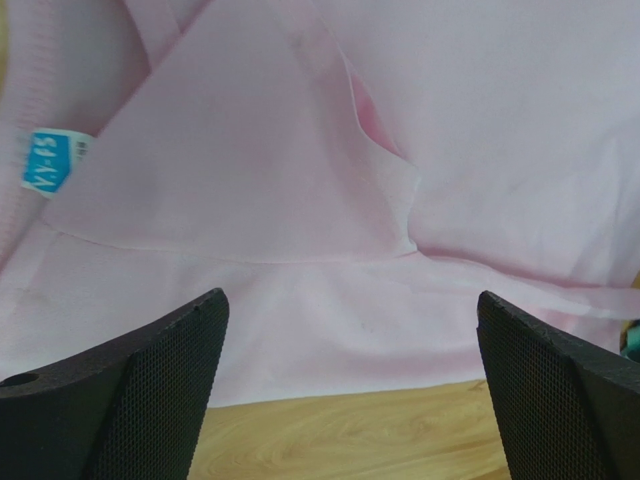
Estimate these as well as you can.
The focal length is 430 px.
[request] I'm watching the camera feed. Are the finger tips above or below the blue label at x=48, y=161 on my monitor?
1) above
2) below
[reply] 2
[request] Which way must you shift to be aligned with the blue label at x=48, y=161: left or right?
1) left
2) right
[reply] 1
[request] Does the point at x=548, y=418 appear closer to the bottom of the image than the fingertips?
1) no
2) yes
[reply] 2
